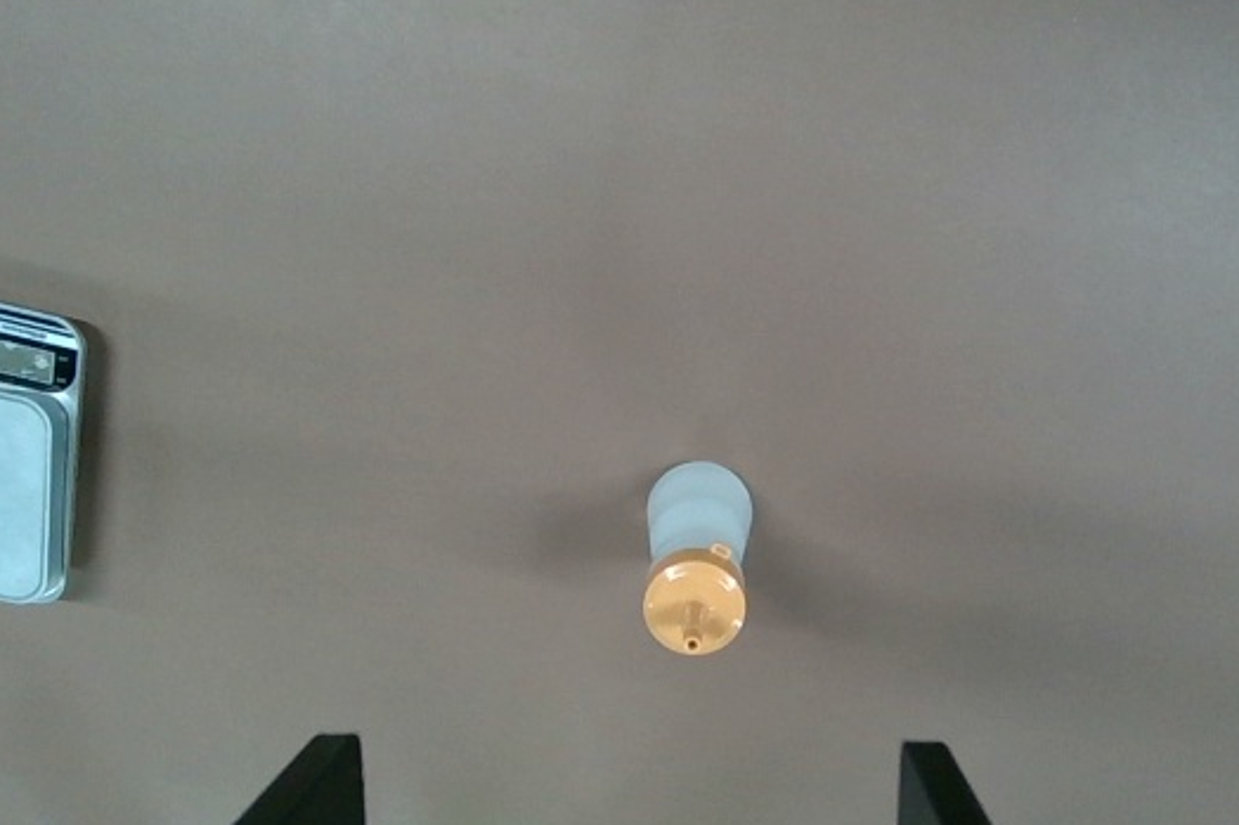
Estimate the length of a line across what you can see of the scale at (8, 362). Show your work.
Physical size ~ 19.8 cm
Opposite edges: (10, 306), (10, 601)
Apparent size = 601 - 306 = 295 px
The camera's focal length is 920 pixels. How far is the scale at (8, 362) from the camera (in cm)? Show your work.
Distance = focal length * physical size / apparent size = 920 * 19.8 / 295 = 61.7 cm
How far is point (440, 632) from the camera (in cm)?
65.1
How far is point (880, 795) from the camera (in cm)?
67.9
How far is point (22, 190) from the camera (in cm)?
57.9
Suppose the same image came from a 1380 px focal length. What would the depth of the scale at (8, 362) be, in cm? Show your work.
Distance = focal length * physical size / apparent size = 1380 * 19.8 / 295 = 92.6 cm
